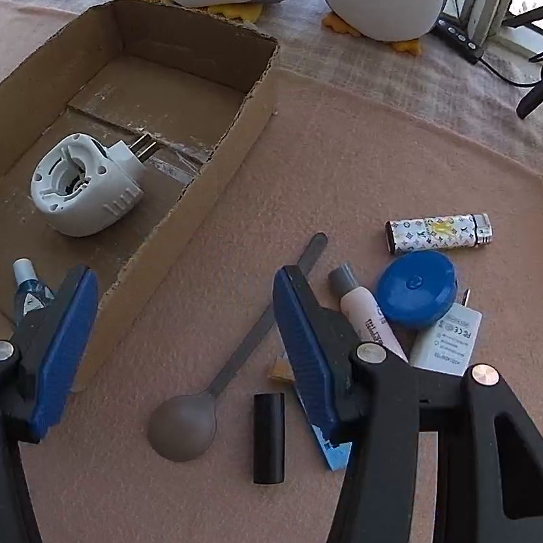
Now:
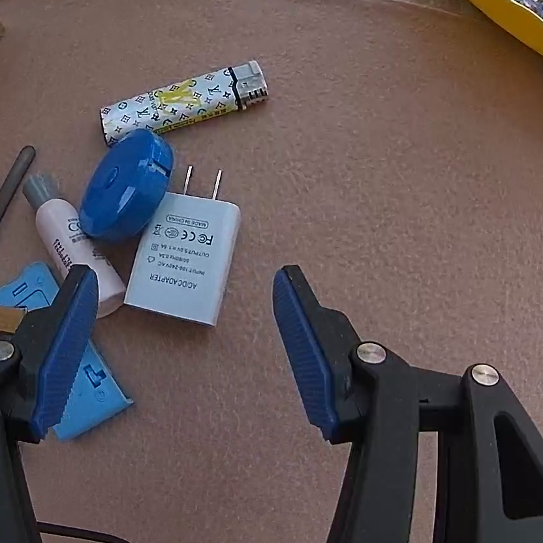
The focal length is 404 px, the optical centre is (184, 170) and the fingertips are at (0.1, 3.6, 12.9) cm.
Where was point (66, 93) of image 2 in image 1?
[349, 195]
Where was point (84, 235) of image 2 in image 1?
[386, 319]
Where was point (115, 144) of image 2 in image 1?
[402, 255]
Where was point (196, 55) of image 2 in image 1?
[445, 195]
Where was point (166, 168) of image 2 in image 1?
[456, 285]
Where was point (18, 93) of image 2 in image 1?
[303, 181]
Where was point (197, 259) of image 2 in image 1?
[461, 346]
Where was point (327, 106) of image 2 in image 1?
[516, 256]
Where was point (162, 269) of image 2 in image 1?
[442, 350]
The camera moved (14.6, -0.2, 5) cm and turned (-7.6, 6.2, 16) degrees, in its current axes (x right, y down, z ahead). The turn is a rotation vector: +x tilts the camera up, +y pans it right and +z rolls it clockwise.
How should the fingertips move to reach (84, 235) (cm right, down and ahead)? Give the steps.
In image 1: (386, 319)
Lens distortion: too large to triangulate
Estimated depth: about 16.3 cm
Right of the camera = (x - centre x) * depth / focal length = (84 - 184) * 16.3 / 404 = -4.0 cm
Down from the camera = (y - centre y) * depth / focal length = (235 - 170) * 16.3 / 404 = 2.6 cm
From the fingertips = (right, down, depth) - fingertips = (-4.0, 2.6, 16.3) - (0.1, 3.6, 12.9) = (-4.1, -1.0, 3.4) cm
If I closed now, would that point be between the fingertips? no
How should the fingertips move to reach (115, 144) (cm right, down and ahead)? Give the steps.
In image 1: (402, 255)
Lens distortion: too large to triangulate
Estimated depth: about 17.7 cm
Right of the camera = (x - centre x) * depth / focal length = (115 - 184) * 17.7 / 404 = -3.0 cm
Down from the camera = (y - centre y) * depth / focal length = (144 - 170) * 17.7 / 404 = -1.1 cm
From the fingertips = (right, down, depth) - fingertips = (-3.0, -1.1, 17.7) - (0.1, 3.6, 12.9) = (-3.1, -4.7, 4.8) cm
If I closed now, would that point be between the fingertips? no
